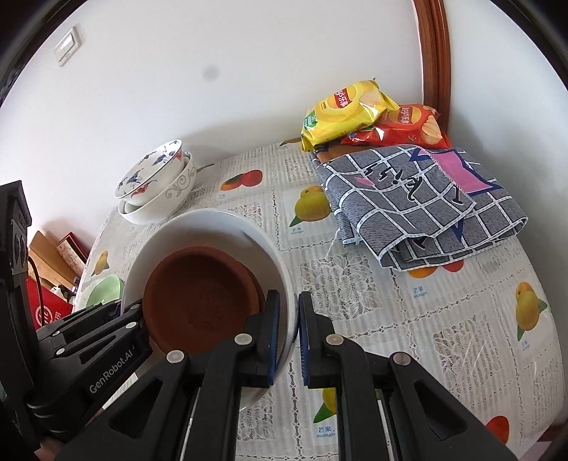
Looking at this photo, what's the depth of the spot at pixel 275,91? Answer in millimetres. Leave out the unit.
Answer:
385
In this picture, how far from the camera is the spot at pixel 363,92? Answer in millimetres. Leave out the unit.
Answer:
287
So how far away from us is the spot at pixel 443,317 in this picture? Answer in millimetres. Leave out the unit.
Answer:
175
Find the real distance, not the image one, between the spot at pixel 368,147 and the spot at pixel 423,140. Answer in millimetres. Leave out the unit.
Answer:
104
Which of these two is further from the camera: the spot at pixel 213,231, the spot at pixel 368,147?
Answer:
spot at pixel 368,147
